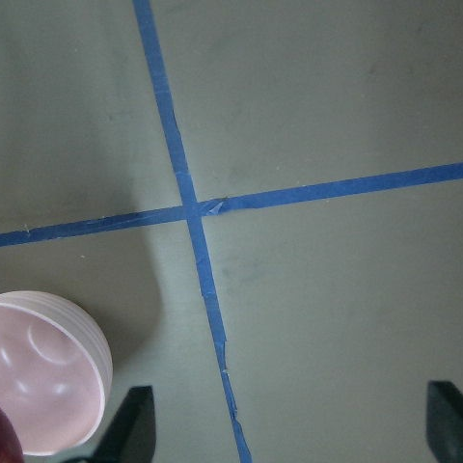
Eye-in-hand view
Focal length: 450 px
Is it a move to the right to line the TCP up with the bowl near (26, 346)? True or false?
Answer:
false
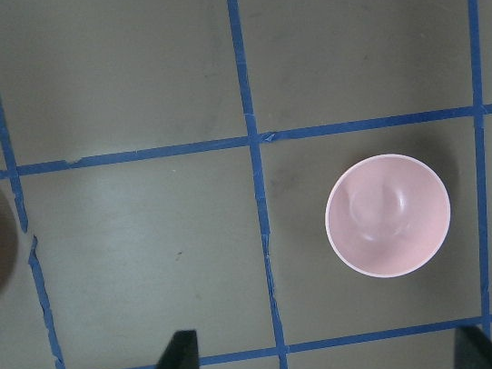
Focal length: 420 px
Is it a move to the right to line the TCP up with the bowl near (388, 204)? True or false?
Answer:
true
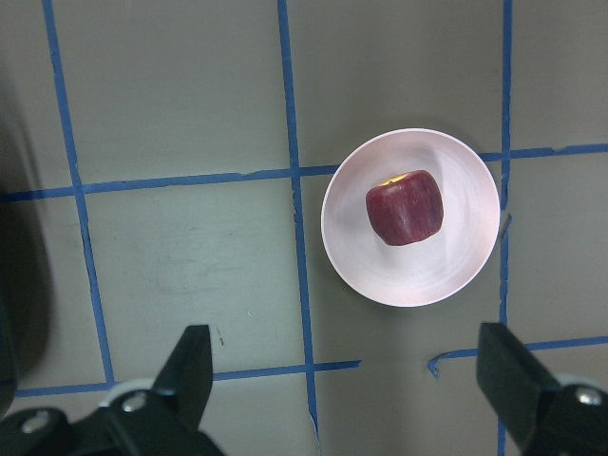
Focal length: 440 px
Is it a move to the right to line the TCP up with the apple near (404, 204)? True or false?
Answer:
true
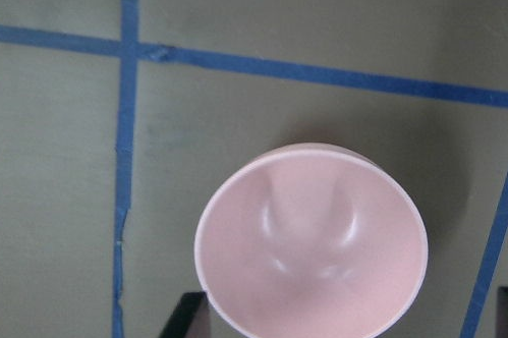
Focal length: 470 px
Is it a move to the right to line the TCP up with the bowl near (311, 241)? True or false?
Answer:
false
